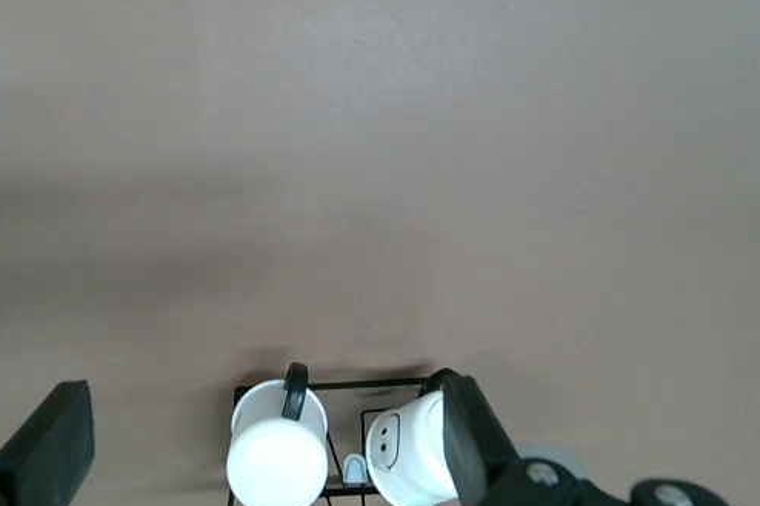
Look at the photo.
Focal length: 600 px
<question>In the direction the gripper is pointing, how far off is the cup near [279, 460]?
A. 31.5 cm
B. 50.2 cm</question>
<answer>A</answer>
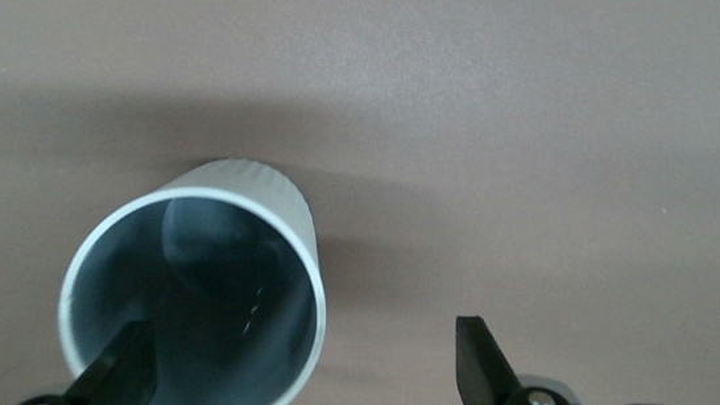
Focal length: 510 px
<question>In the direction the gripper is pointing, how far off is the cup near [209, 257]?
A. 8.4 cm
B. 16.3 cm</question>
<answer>A</answer>
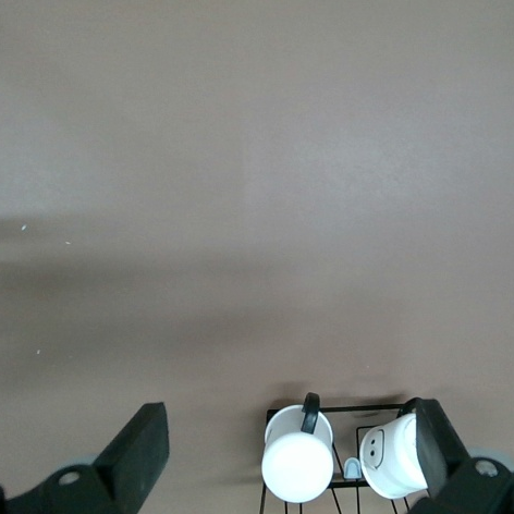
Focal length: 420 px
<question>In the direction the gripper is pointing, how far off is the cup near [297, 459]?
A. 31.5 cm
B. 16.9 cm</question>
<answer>A</answer>
